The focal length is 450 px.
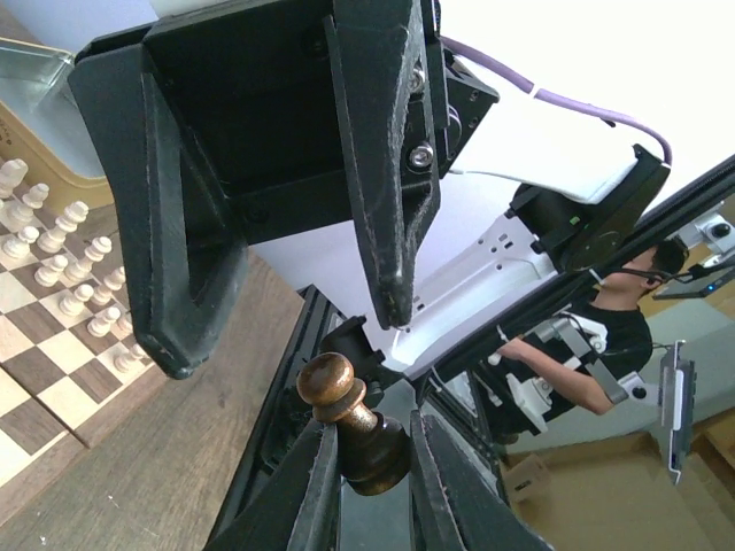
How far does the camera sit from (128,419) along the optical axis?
1.217ft

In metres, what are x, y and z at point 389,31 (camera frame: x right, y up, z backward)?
(0.004, 0.051, -0.091)

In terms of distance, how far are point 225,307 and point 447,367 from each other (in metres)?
0.801

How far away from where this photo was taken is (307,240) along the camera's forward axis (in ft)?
2.590

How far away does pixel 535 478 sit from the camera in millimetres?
3276

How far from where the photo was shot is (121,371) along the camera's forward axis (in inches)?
14.38

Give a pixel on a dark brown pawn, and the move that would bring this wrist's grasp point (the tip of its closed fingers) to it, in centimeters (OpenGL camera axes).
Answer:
(357, 426), offset (-0.4, 0.5, 0.4)

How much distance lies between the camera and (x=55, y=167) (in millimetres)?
417

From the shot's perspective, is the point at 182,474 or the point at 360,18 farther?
the point at 182,474

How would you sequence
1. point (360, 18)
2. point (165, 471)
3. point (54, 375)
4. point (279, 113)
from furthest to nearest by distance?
1. point (165, 471)
2. point (54, 375)
3. point (279, 113)
4. point (360, 18)

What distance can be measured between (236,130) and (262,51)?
2.3cm

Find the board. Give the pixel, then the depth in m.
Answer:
[46,383], 0.312 m

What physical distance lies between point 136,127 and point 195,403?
1.316ft

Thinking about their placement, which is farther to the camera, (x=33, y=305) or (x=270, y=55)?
(x=33, y=305)

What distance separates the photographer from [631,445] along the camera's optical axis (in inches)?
128.66

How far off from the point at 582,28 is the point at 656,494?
10.589 feet

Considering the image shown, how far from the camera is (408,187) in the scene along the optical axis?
0.410ft

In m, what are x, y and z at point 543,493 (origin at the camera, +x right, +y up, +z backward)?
(1.270, -1.581, -3.302)

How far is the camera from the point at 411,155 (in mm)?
125
